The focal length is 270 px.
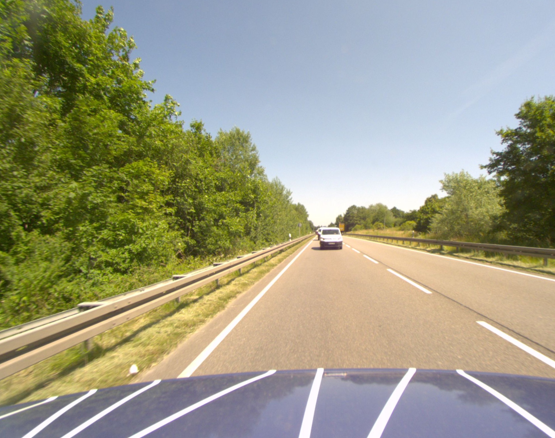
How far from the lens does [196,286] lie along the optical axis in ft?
17.5

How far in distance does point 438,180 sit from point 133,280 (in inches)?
905

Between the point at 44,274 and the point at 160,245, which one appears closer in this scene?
the point at 44,274

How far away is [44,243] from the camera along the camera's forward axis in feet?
23.1

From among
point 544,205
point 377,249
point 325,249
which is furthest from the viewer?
point 325,249

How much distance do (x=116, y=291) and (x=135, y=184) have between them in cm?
658

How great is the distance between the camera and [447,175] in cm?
2109

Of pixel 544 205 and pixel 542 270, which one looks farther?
pixel 544 205

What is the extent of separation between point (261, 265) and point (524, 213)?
1516cm

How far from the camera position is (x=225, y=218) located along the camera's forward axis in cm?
1837

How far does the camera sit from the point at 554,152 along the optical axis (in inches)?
465

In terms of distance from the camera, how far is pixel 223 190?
19.2m

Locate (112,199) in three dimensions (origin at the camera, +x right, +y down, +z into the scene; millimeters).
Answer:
(-4842, -537, 9205)

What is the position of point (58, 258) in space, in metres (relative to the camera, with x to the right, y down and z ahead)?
(-4.18, 0.79, 6.07)

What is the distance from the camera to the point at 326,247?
20.5 meters

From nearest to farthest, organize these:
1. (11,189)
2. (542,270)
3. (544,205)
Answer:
(11,189)
(542,270)
(544,205)

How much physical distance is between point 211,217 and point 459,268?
13.8 metres

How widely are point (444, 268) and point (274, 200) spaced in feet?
60.5

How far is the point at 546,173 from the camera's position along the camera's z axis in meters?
12.1

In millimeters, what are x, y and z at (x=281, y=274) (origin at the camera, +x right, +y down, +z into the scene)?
(225, 2129, 10324)

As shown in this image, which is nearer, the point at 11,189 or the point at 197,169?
the point at 11,189

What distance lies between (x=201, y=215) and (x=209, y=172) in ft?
14.3

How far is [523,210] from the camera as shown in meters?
12.9
